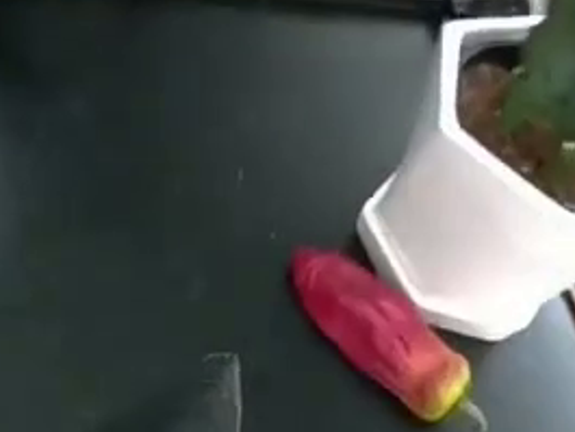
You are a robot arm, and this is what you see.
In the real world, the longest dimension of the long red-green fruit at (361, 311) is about 12.4 cm.
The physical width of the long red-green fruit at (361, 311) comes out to 4.4 cm.
